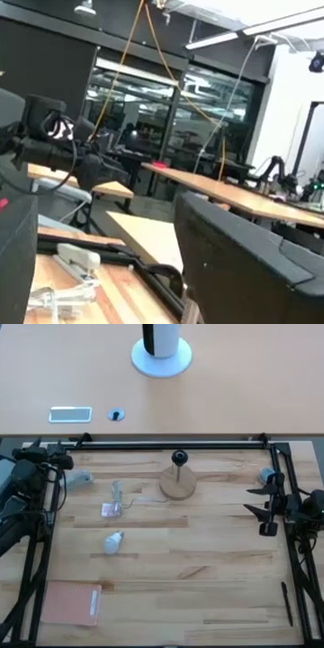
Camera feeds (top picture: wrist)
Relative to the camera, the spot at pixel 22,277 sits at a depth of 8 cm.
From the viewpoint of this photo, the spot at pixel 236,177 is 426 cm away.
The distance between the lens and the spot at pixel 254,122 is 543 cm.
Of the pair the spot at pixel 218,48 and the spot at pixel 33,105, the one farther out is the spot at pixel 218,48.
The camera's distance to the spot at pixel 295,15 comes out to 324 cm.
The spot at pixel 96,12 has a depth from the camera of 432 cm.
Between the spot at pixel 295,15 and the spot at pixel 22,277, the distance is 354 cm.
